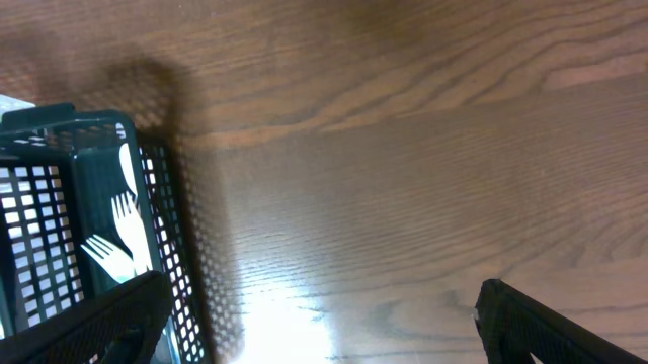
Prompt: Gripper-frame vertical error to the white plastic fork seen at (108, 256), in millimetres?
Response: The up/down offset of the white plastic fork seen at (108, 256) from the tool axis, in the gripper's own frame, is 127mm down.

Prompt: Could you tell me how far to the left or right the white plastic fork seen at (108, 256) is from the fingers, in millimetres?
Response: For the white plastic fork seen at (108, 256): 207mm to the left.

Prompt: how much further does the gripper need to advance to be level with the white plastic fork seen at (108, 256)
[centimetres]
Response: 18.4cm in the pointing direction.

